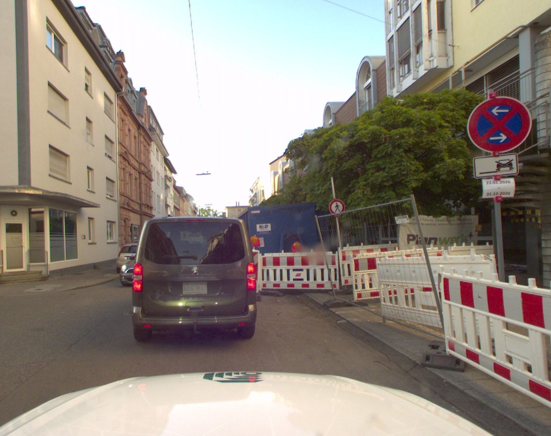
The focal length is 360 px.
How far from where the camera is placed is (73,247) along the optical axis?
16.2m

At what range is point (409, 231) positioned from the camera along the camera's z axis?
9.85 metres

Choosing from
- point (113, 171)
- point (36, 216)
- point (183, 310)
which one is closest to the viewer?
point (183, 310)

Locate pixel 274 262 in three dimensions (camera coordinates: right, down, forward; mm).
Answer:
(-98, 1239, 10162)

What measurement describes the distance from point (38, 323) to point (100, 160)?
17073 mm

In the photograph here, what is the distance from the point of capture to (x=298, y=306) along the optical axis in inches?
323

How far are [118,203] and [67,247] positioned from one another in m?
9.09

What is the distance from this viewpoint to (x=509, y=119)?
432 centimetres

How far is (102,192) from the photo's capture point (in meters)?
21.1

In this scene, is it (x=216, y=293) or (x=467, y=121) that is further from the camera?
(x=216, y=293)

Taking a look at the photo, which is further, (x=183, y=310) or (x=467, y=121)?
(x=183, y=310)

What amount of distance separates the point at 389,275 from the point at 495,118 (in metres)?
2.80

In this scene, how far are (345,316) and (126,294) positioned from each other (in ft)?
20.1

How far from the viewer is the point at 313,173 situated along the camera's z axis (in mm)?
11659

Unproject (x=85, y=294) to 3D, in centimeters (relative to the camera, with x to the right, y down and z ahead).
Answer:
(-568, 223, 995)

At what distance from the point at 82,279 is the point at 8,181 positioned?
461cm

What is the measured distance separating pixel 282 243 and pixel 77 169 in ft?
40.5

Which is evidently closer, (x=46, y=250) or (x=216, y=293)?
(x=216, y=293)

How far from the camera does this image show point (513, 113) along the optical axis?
14.2ft

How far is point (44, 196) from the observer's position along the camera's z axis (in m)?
13.2

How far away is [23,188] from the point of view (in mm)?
12317

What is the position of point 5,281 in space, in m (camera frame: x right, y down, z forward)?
(-10.11, 2.31, 12.10)

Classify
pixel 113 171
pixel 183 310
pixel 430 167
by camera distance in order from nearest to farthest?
pixel 183 310, pixel 430 167, pixel 113 171
